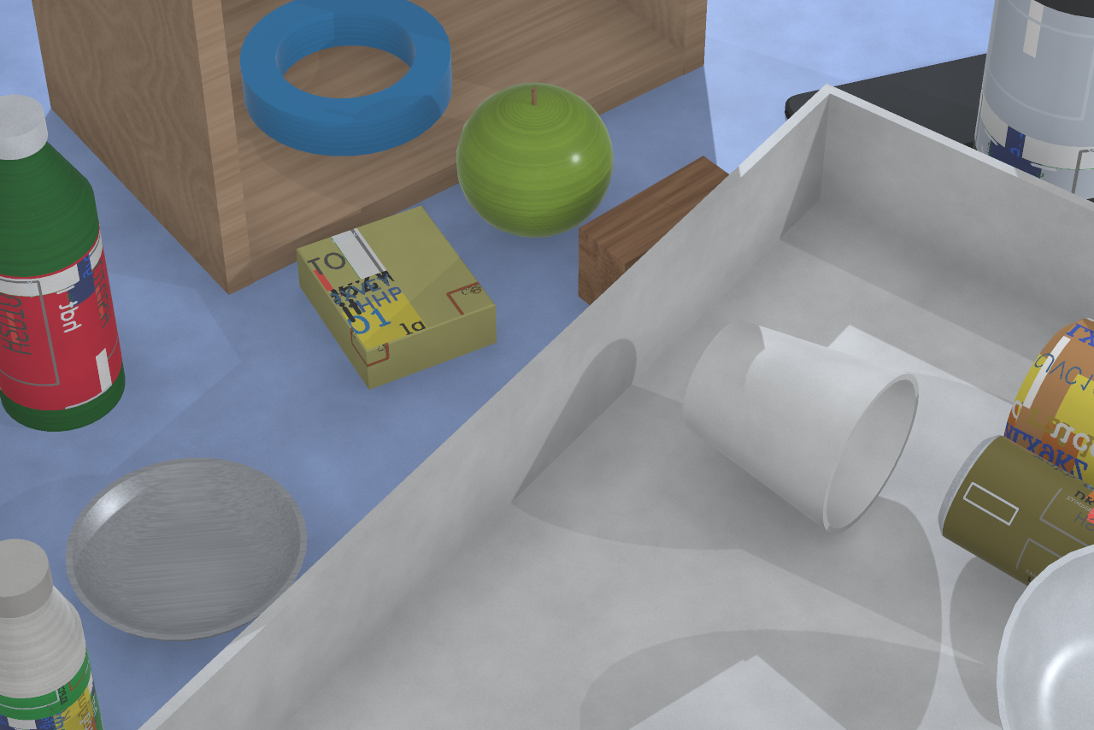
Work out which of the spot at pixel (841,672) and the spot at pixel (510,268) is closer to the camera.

The spot at pixel (841,672).

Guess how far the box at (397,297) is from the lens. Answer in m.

~1.28 m.

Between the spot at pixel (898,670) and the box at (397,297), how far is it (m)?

~0.32 m.

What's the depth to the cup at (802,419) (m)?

~1.15 m.

